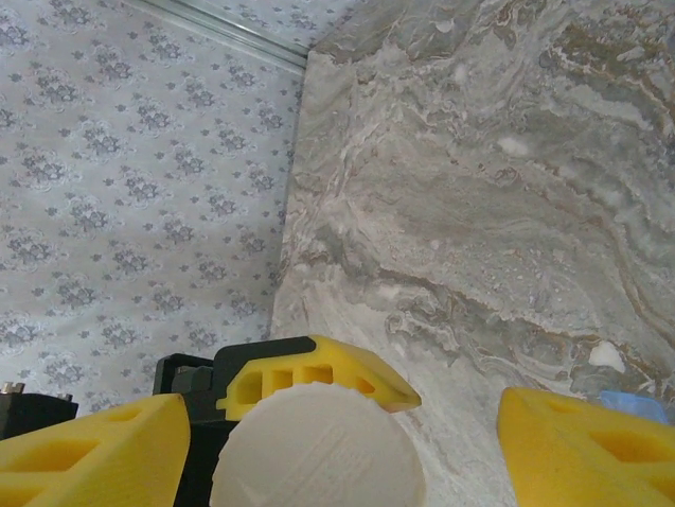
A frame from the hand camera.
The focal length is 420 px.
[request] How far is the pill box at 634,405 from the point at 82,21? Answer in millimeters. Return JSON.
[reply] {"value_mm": 785}
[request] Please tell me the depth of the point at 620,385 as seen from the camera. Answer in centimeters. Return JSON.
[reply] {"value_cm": 25.8}
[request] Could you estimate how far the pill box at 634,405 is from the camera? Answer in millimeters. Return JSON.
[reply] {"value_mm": 242}
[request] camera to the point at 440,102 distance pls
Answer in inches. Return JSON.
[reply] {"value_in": 16.9}
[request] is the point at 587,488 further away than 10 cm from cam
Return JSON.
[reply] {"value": false}
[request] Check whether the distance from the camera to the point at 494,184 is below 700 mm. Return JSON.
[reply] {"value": true}
